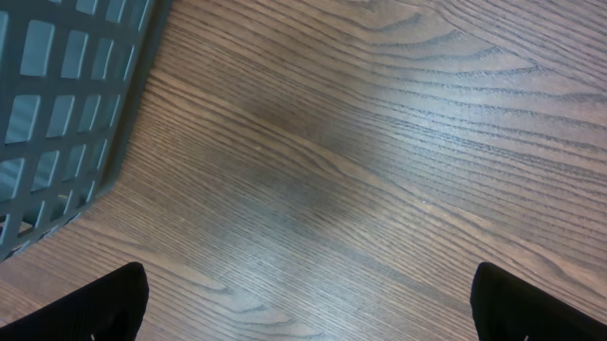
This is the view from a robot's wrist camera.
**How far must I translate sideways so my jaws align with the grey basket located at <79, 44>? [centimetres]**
12.2 centimetres to the left

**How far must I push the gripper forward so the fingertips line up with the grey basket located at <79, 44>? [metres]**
0.107 metres

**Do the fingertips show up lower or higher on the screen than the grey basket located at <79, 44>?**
lower

